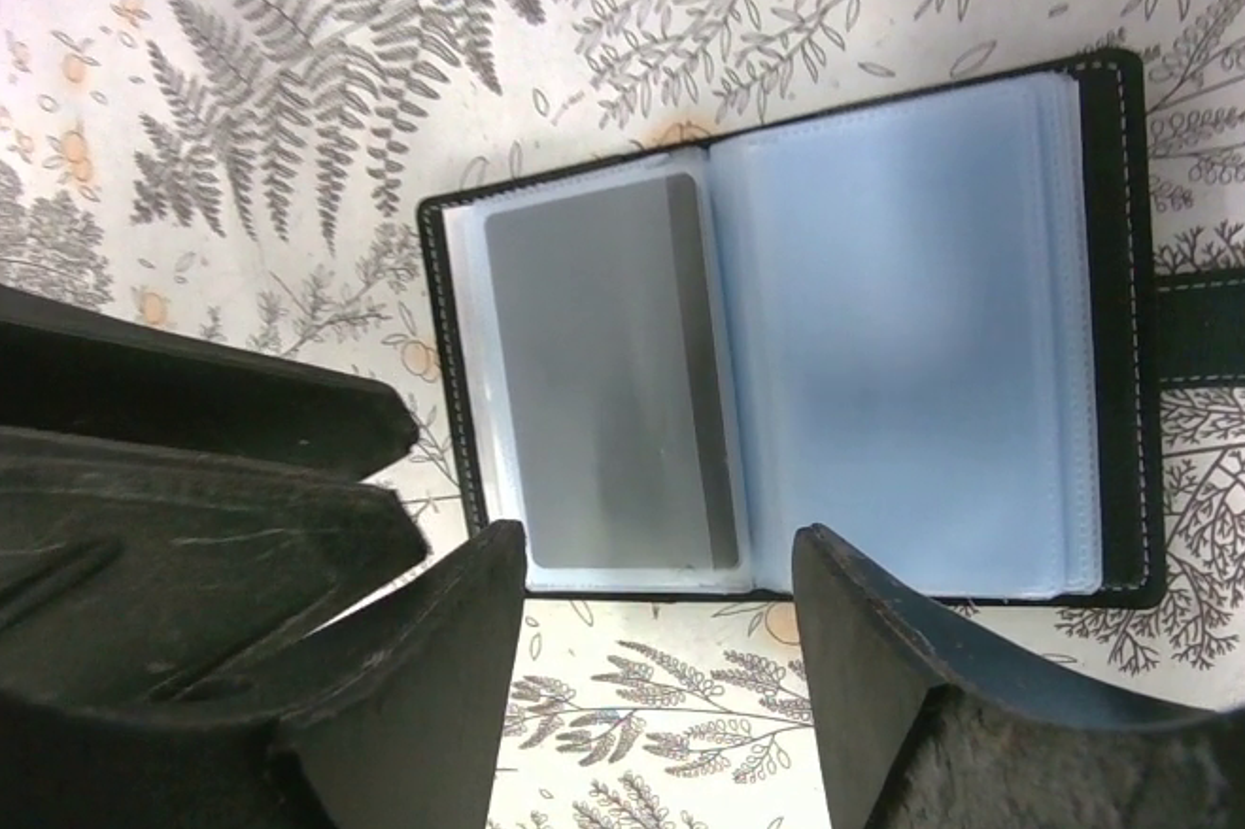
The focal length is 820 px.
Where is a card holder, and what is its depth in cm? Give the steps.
Position in the image: (796, 323)
Opposite edges: (444, 374), (1155, 326)
Apparent span = sqrt((1155 - 444)^2 + (374 - 326)^2) = 713 px
Actual span: about 15.6 cm
Depth = focal length * actual span / apparent span = 820 * 15.6 / 713 = 17.9 cm
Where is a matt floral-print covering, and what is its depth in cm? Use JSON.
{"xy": [184, 140], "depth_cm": 24.2}
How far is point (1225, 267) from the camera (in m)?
0.146
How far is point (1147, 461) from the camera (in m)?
0.151
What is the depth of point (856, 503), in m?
0.169
